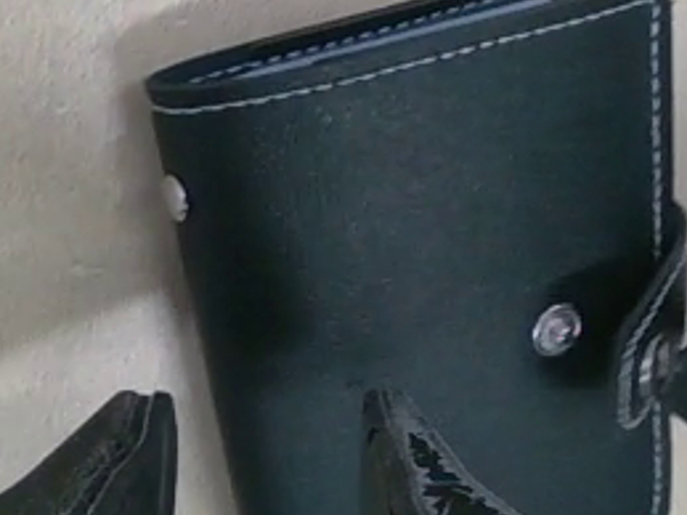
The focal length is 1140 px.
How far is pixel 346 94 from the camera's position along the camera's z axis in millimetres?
156

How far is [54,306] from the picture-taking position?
164 millimetres

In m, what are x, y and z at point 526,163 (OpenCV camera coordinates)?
(0.027, -0.014, 0.171)

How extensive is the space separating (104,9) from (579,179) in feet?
0.25

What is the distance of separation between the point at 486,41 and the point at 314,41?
24mm

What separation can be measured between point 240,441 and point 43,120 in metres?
0.06

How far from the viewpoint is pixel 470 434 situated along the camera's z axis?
186 millimetres

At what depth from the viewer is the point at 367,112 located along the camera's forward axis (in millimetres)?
158

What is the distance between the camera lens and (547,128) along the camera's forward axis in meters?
0.17

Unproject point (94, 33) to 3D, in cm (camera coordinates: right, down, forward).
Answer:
(-3.4, -3.0, 15.2)

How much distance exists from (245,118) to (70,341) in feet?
0.14

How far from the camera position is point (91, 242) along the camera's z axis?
163 millimetres

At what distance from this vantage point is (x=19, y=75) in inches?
5.91

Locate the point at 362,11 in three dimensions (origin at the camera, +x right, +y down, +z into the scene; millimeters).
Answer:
(3, -37, 170)

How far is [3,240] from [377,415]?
0.06 meters

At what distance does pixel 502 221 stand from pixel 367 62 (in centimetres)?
3.5

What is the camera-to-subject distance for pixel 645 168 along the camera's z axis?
0.18m

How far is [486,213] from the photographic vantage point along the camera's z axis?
0.17 meters
